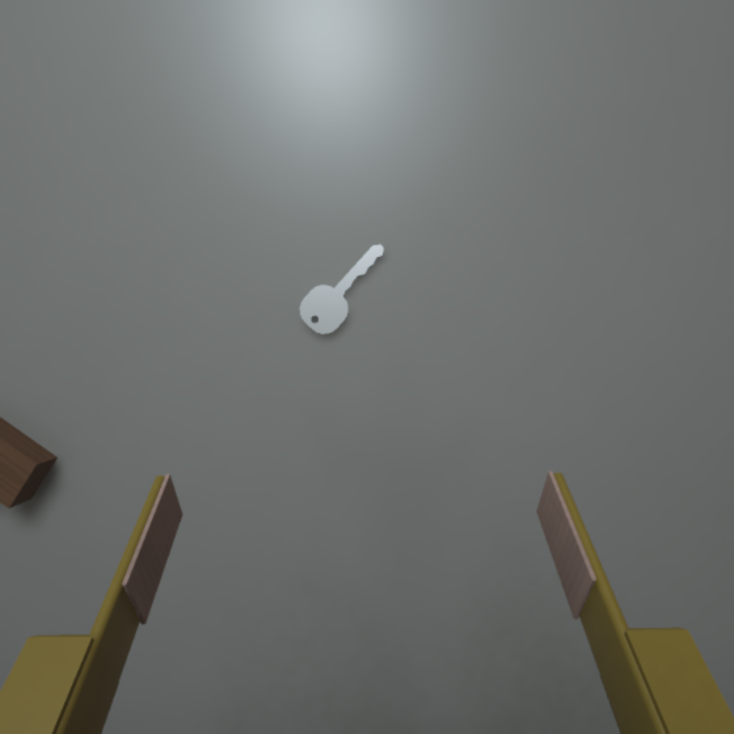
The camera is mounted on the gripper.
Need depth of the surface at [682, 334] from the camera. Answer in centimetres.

25.3 cm.

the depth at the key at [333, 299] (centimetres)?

I'd say 26.0 cm.

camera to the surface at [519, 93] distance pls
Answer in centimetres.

Around 25.3 cm.

